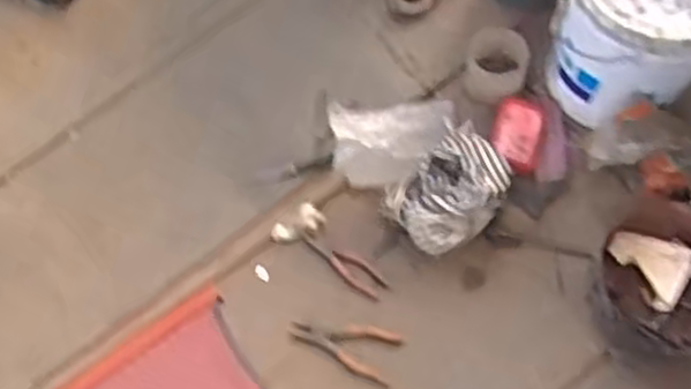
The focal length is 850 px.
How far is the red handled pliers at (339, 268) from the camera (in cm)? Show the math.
Opposite edges: (308, 236), (378, 301)
True span parallel to the image plane ≈ 17.6 cm
Span in pixels = √((378 - 308)² + (301 - 236)²) = 96 px
Depth = focal length × true span / span in pixels = 850 × 17.6 / 96 = 155.8 cm
